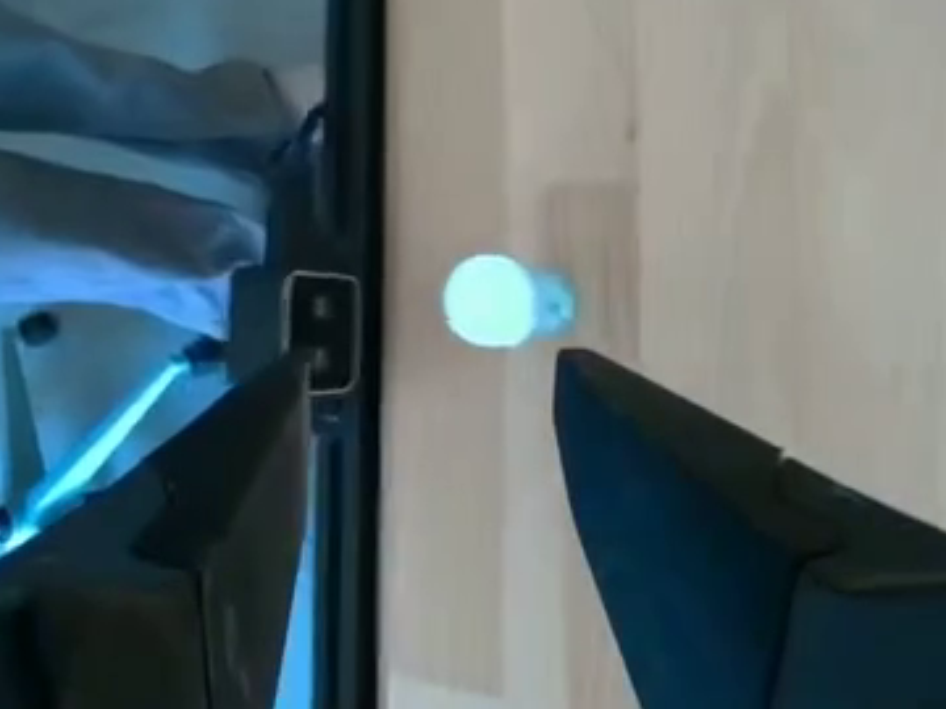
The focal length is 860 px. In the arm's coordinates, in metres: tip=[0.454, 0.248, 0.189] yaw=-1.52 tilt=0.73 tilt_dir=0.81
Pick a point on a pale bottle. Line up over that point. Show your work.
Pale bottle: at (500, 303)
Where the gripper would land: (709, 376)
Error right in the image ~ -0.046 m
Error up in the image ~ 0.021 m
Image right, in the arm's axes = (cos(yaw), sin(yaw)) = (cos(-1.52), sin(-1.52)) = (0.051, -0.999)
Image up, in the arm's axes = (-sin(yaw), cos(yaw)) = (0.999, 0.051)
Move = error right * image right + error up * image up = -0.046 * (0.051, -0.999) + 0.021 * (0.999, 0.051) = (0.019, 0.047) m
Target = tip + move = (0.454, 0.248) + (0.019, 0.047) = (0.473, 0.295) m
Length of the move = sqrt(0.019**2 + 0.047**2) = 0.051 m
Lined up to begin with (within 0.02 m)? 0.051 >= 0.02, so no
